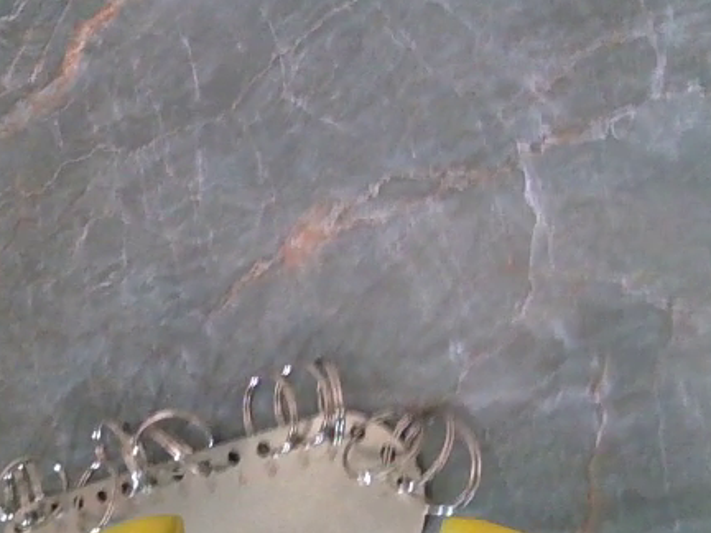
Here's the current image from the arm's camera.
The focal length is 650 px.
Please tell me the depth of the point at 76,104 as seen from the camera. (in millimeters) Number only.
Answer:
217
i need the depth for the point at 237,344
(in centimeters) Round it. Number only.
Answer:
19
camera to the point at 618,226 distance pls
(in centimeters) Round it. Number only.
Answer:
16
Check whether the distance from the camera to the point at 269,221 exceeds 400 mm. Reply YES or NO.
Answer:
NO.
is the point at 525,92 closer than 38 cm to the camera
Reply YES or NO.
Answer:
YES.
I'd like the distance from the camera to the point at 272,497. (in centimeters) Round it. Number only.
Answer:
18
